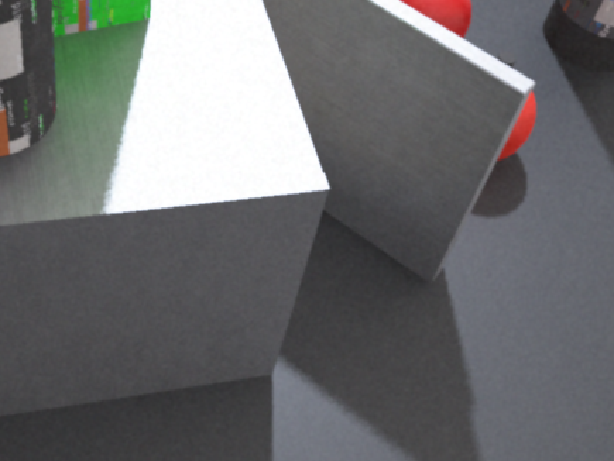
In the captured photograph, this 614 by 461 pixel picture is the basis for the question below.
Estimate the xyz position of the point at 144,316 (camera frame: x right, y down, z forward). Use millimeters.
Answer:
(-96, 51, 584)

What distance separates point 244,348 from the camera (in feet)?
2.132

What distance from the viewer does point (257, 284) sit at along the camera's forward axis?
0.588 metres

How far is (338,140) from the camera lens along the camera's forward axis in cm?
72.3

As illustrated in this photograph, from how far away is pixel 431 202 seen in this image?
70.3cm

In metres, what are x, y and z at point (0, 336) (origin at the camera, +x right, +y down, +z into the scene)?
(-0.175, 0.060, 0.560)

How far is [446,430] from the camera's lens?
0.689 meters

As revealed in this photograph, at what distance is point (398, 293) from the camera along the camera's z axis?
0.751 metres

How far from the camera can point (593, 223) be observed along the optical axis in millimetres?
826

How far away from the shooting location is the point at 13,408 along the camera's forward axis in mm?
633

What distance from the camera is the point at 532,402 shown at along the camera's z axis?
71.5cm

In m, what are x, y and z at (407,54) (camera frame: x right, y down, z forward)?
(0.062, -0.110, 0.634)
